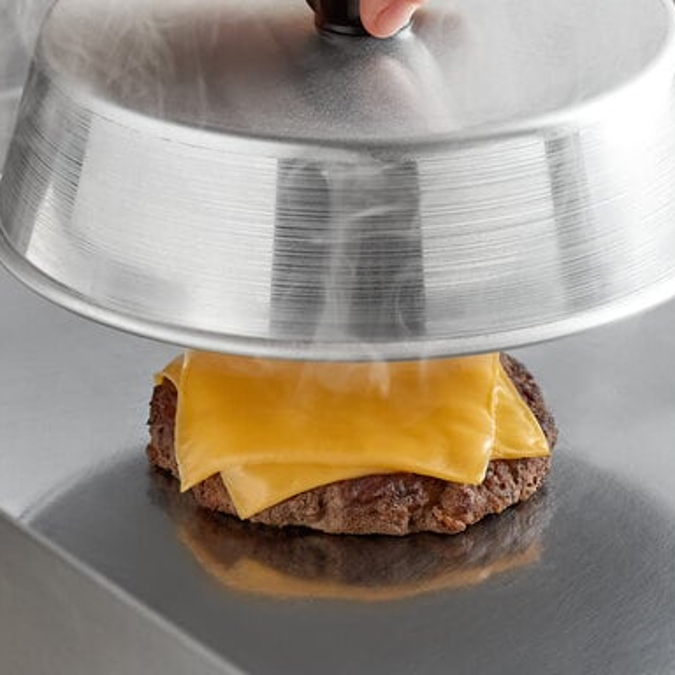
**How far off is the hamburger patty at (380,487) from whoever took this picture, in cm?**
84.5

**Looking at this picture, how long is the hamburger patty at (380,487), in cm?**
11.4

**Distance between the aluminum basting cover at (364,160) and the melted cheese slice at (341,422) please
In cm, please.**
9.5

